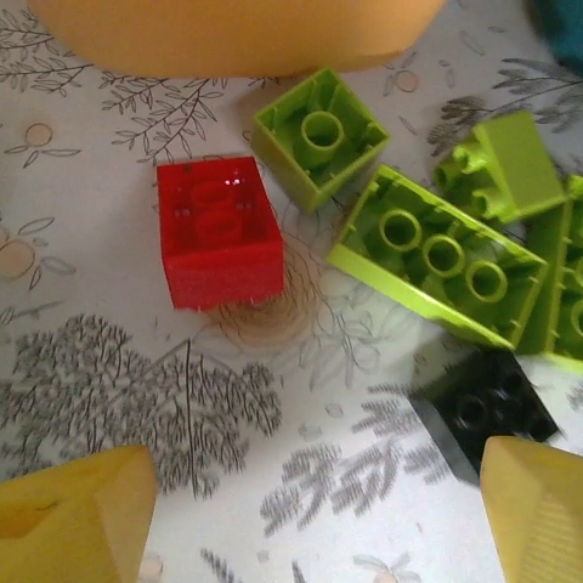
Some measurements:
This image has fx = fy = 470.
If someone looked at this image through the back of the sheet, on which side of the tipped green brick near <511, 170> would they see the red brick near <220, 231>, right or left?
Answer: right
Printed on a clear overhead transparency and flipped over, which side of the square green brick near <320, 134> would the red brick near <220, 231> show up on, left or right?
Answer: right
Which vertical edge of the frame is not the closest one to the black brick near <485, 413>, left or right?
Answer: left
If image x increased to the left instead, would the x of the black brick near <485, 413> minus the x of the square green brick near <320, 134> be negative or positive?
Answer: negative
